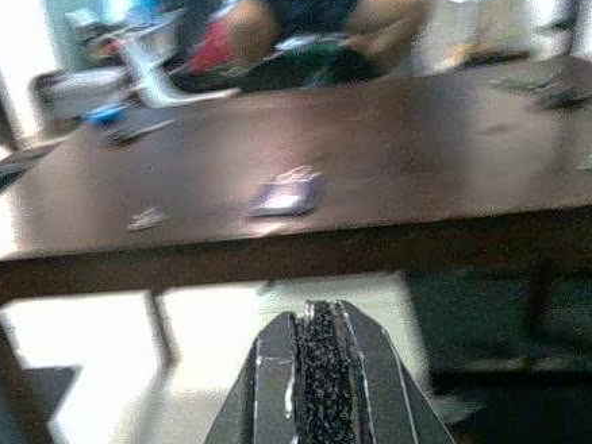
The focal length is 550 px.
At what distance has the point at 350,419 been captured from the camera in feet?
0.24

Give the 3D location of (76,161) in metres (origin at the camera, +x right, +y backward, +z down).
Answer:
(-0.376, -0.938, -0.104)

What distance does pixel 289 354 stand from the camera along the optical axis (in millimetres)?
88

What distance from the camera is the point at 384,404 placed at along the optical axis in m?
0.08

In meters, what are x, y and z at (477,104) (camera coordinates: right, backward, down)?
(0.300, -0.965, -0.193)

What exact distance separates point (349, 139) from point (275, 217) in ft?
0.94

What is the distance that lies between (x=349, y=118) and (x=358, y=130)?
7.9 centimetres

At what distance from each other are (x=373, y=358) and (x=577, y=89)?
102.9 centimetres

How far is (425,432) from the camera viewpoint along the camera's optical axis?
7.5 cm

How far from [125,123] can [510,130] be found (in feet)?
2.38

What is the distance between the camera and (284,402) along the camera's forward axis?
0.08 m

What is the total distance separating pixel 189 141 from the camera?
964 millimetres

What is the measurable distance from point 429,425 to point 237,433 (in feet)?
0.09

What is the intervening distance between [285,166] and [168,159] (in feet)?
0.68

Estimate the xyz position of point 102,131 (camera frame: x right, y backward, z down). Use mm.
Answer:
(-386, -1097, -180)

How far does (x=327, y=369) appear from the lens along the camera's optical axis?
8.3cm

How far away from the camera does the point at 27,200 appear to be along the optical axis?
789 mm

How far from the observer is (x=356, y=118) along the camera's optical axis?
97.9 cm
